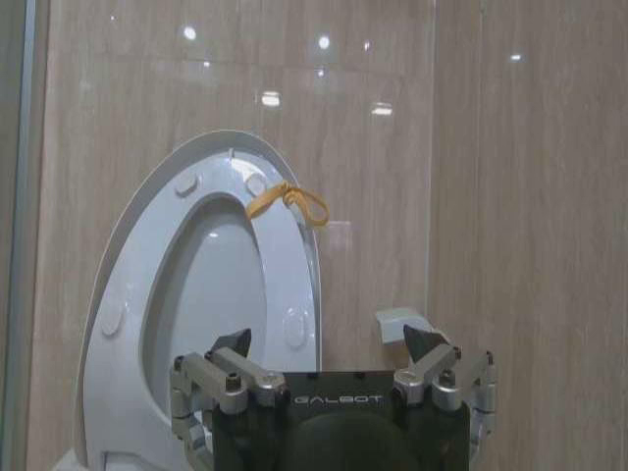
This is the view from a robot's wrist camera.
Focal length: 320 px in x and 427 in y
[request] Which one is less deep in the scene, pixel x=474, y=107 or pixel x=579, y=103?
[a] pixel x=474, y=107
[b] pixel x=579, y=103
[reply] [b] pixel x=579, y=103
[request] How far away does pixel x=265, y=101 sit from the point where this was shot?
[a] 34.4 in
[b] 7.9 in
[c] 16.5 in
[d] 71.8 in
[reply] [a] 34.4 in
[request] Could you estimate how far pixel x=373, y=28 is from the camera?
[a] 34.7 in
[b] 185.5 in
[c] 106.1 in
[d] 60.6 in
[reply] [a] 34.7 in
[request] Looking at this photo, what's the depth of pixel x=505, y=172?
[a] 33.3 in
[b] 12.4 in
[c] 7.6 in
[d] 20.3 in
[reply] [d] 20.3 in
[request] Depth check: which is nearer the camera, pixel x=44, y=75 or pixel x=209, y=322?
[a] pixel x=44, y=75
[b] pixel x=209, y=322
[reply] [b] pixel x=209, y=322
